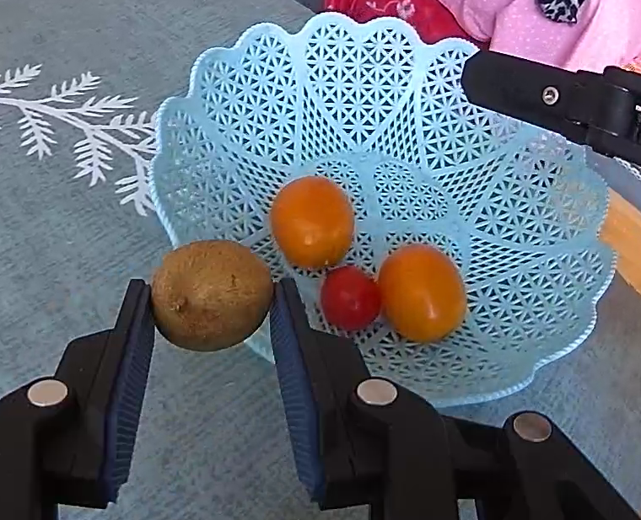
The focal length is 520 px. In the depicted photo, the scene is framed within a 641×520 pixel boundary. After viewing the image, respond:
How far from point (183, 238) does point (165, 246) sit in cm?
4.3

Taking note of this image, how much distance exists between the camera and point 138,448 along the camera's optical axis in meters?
0.174

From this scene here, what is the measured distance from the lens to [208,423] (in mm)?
187

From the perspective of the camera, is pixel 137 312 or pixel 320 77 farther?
pixel 320 77

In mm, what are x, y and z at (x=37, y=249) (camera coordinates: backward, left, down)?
(-211, 127, -1)

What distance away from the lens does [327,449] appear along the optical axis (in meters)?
0.075

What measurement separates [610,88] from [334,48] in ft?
0.628

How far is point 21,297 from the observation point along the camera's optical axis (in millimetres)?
196

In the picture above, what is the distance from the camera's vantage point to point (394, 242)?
0.851ft

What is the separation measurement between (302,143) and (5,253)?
0.165 meters

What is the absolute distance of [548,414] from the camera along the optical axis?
215mm

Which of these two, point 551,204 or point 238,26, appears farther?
point 238,26

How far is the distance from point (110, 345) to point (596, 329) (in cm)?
24.1

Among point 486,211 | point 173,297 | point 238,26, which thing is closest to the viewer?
point 173,297

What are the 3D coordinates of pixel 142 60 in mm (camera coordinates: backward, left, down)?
(-305, 114, -129)

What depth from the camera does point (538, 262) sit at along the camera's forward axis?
9.58 inches

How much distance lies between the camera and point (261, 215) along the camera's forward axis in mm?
253

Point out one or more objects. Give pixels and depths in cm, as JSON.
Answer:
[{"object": "light-blue lattice basket", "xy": [513, 348], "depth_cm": 20.7}]
